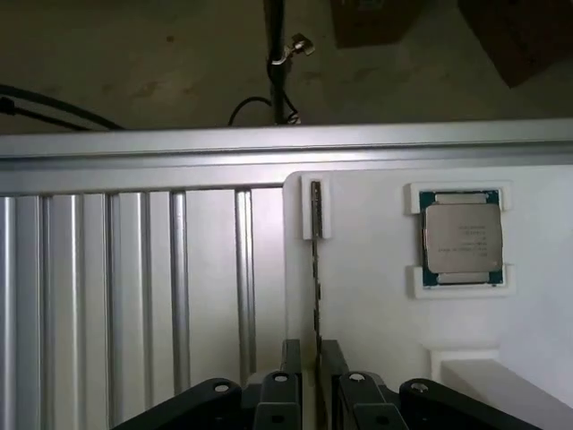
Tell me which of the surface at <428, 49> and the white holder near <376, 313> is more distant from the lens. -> the surface at <428, 49>
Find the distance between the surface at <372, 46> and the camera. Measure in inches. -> 43.4 inches
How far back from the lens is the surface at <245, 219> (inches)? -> 8.5 inches
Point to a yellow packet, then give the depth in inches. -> I don't see the yellow packet anywhere in the frame.
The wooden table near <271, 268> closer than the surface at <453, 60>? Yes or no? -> I can't find the wooden table in this picture.
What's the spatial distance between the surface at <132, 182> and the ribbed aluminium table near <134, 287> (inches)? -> 2.5 inches
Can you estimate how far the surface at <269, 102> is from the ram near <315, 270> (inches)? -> 37.9 inches
